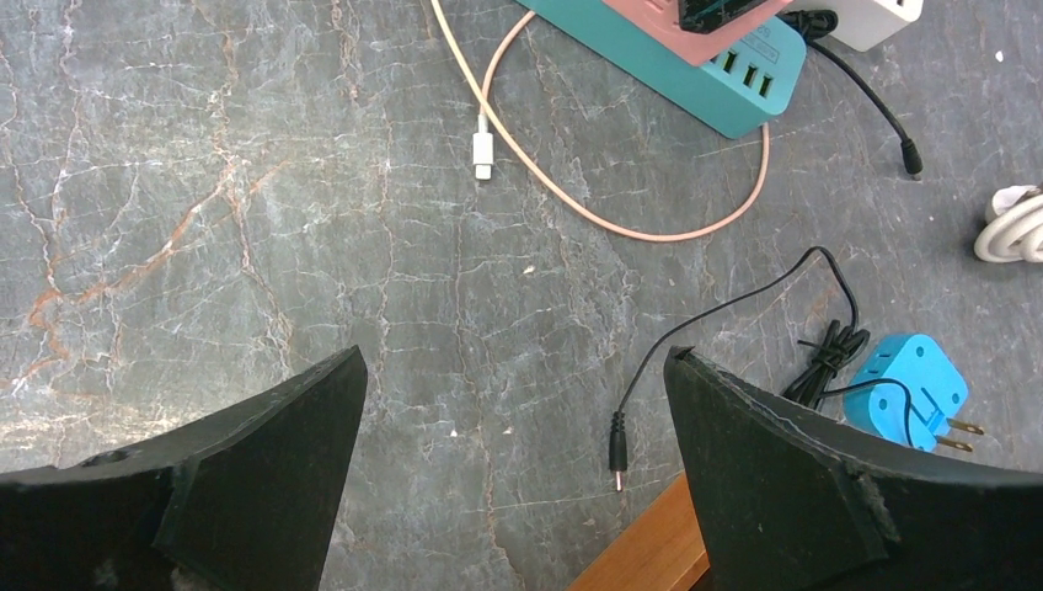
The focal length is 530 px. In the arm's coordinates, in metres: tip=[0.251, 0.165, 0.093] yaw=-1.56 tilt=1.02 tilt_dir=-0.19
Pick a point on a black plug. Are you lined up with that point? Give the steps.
Black plug: pixel (618, 437)
Spot straight below the gripper: (452, 354)
Offset right in the picture ≈ 0.077 m
Offset up in the picture ≈ -0.038 m
Picture right, in the arm's axes = (cos(yaw), sin(yaw)) = (cos(-1.56), sin(-1.56)) = (0.011, -1.000)
Picture up, in the arm's axes = (-sin(yaw), cos(yaw)) = (1.000, 0.011)
Move = offset right * picture right + offset up * picture up = 0.077 * (0.011, -1.000) + (-0.038) * (1.000, 0.011) = (-0.037, -0.077) m
Target = tip + move = (0.251, 0.165) + (-0.037, -0.077) = (0.214, 0.088) m
Length of the move = sqrt((-0.037)^2 + (-0.077)^2) = 0.085 m
Lined up (within 0.02 m)? 0.085 >= 0.02, so no
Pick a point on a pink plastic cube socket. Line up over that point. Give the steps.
Pink plastic cube socket: pixel (675, 40)
Spot straight below the gripper: (452, 354)
Offset right in the picture ≈ 0.087 m
Offset up in the picture ≈ 0.137 m
Picture right, in the arm's axes = (cos(yaw), sin(yaw)) = (cos(-1.56), sin(-1.56)) = (0.011, -1.000)
Picture up, in the arm's axes = (-sin(yaw), cos(yaw)) = (1.000, 0.011)
Move = offset right * picture right + offset up * picture up = 0.087 * (0.011, -1.000) + 0.137 * (1.000, 0.011) = (0.138, -0.085) m
Target = tip + move = (0.251, 0.165) + (0.138, -0.085) = (0.389, 0.080) m
Length of the move = sqrt(0.138^2 + (-0.085)^2) = 0.162 m
Lined up to begin with (within 0.02 m)? 0.162 >= 0.02, so no
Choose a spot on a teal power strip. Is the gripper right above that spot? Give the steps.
Teal power strip: pixel (733, 91)
Spot straight below the gripper: (452, 354)
Offset right in the picture ≈ 0.125 m
Offset up in the picture ≈ 0.124 m
Picture right, in the arm's axes = (cos(yaw), sin(yaw)) = (cos(-1.56), sin(-1.56)) = (0.011, -1.000)
Picture up, in the arm's axes = (-sin(yaw), cos(yaw)) = (1.000, 0.011)
Move = offset right * picture right + offset up * picture up = 0.125 * (0.011, -1.000) + 0.124 * (1.000, 0.011) = (0.125, -0.124) m
Target = tip + move = (0.251, 0.165) + (0.125, -0.124) = (0.376, 0.041) m
Length of the move = sqrt(0.125^2 + (-0.124)^2) = 0.176 m
Lined up (within 0.02 m)? 0.176 >= 0.02, so no
